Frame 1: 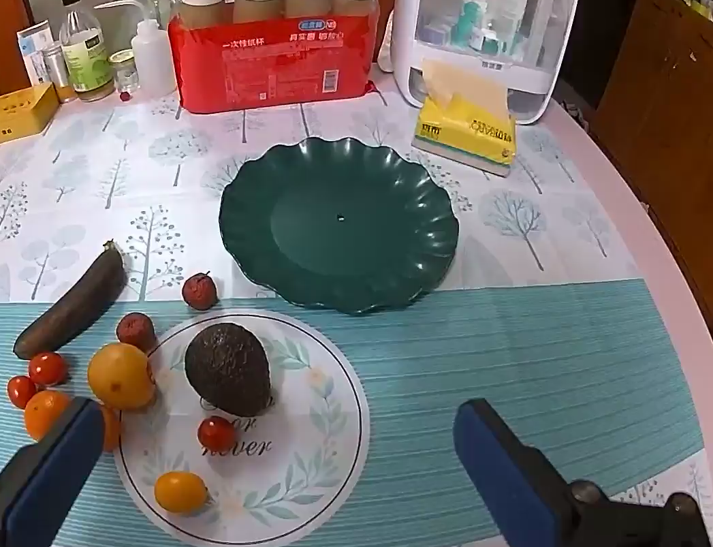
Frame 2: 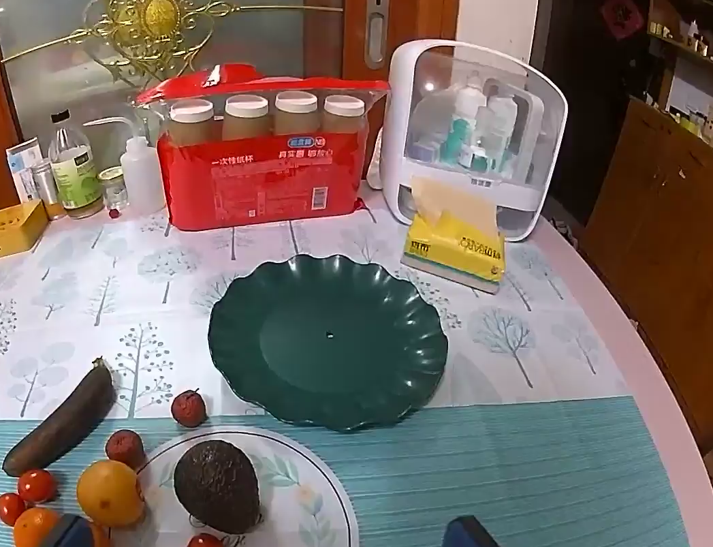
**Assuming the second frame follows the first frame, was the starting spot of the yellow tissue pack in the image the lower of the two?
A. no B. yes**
A

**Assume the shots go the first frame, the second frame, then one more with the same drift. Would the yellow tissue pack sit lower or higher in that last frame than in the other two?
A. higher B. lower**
B

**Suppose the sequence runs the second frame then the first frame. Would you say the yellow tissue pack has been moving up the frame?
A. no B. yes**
B

